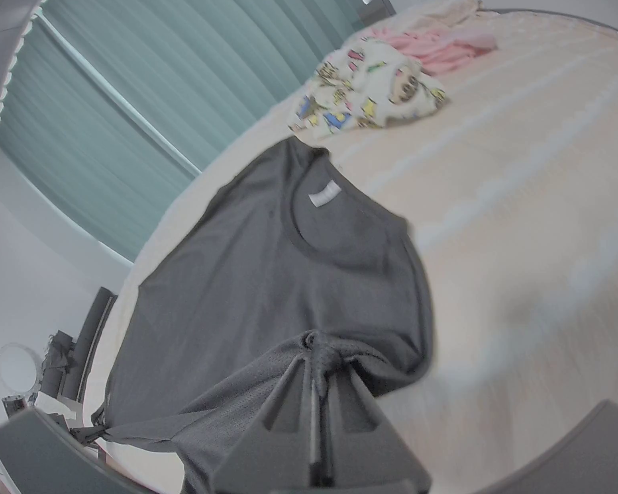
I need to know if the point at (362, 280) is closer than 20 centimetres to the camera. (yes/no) Yes.
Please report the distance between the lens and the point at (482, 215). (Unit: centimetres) 10.2
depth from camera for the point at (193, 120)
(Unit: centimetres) 127.0
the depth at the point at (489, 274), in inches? 3.3
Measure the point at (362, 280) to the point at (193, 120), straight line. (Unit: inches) 68.5
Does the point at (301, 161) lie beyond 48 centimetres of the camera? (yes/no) No.
